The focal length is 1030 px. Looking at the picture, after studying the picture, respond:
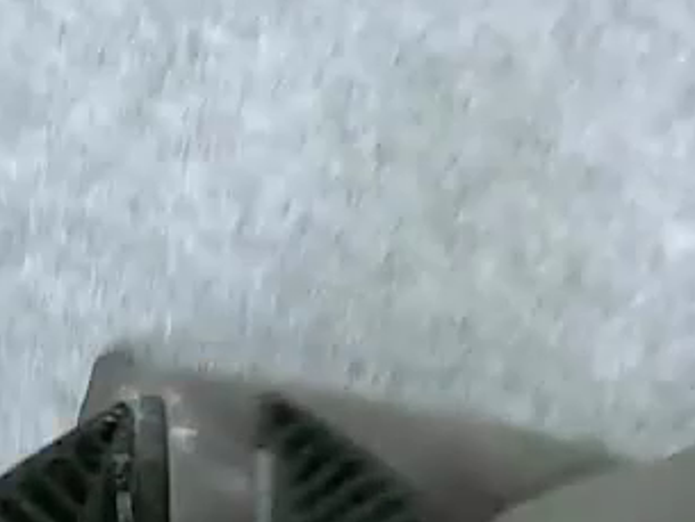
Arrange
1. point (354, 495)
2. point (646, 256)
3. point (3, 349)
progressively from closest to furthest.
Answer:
point (354, 495), point (3, 349), point (646, 256)

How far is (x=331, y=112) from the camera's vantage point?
0.23m

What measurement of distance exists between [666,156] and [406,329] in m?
0.08

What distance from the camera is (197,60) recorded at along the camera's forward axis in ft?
0.73

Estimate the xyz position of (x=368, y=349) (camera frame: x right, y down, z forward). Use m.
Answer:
(0.004, 0.019, 0.222)

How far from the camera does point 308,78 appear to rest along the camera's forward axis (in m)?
0.23

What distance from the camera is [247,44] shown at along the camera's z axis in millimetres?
226

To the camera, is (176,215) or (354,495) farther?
(176,215)

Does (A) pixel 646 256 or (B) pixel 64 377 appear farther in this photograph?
(A) pixel 646 256

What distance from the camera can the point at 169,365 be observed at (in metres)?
0.21

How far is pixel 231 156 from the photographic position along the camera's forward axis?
8.66 inches

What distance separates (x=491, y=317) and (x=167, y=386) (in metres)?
0.07

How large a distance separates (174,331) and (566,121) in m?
0.11

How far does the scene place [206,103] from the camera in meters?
0.22

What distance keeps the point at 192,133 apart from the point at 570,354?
0.10 meters

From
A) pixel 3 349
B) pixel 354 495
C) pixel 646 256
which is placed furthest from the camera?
pixel 646 256

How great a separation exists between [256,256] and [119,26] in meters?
0.06

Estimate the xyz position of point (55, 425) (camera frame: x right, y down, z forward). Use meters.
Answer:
(-0.056, 0.032, 0.194)

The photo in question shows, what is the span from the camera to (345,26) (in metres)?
0.24

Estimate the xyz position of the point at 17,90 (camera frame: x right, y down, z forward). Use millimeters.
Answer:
(-67, -35, 205)

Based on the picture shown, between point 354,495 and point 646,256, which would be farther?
point 646,256

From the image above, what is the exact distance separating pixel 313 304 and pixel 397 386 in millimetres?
25

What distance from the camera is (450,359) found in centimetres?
22.9
